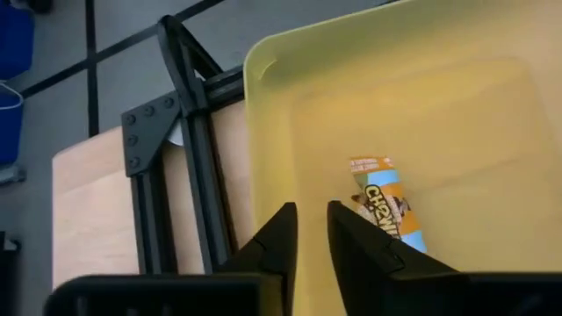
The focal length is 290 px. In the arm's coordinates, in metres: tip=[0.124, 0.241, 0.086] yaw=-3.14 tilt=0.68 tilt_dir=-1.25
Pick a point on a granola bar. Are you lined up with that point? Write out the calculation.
Granola bar: at (385, 197)
Where the gripper would land, going straight down: (333, 226)
Offset right in the picture ~ 0.035 m
Offset up in the picture ~ 0.015 m
Picture right, in the arm's axes = (cos(yaw), sin(yaw)) = (cos(-3.14), sin(-3.14)) = (-1.000, -0.002)
Picture up, in the arm's axes = (-sin(yaw), cos(yaw)) = (0.002, -1.000)
Move = offset right * picture right + offset up * picture up = 0.035 * (-1.000, -0.002) + 0.015 * (0.002, -1.000) = (-0.035, -0.015) m
Target = tip + move = (0.124, 0.241) + (-0.035, -0.015) = (0.089, 0.226) m
Length of the move = sqrt((-0.035)**2 + (-0.015)**2) = 0.038 m
Lined up (within 0.02 m)? 0.038 >= 0.02, so no
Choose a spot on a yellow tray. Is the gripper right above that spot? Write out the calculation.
Yellow tray: at (492, 114)
Where the gripper would land, going straight down: (333, 226)
Offset right in the picture ~ 0.112 m
Offset up in the picture ~ 0.072 m
Picture right, in the arm's axes = (cos(yaw), sin(yaw)) = (cos(-3.14), sin(-3.14)) = (-1.000, -0.002)
Picture up, in the arm's axes = (-sin(yaw), cos(yaw)) = (0.002, -1.000)
Move = offset right * picture right + offset up * picture up = 0.112 * (-1.000, -0.002) + 0.072 * (0.002, -1.000) = (-0.112, -0.072) m
Target = tip + move = (0.124, 0.241) + (-0.112, -0.072) = (0.012, 0.169) m
Length of the move = sqrt((-0.112)**2 + (-0.072)**2) = 0.133 m
Lined up (within 0.02 m)? 0.133 >= 0.02, so no
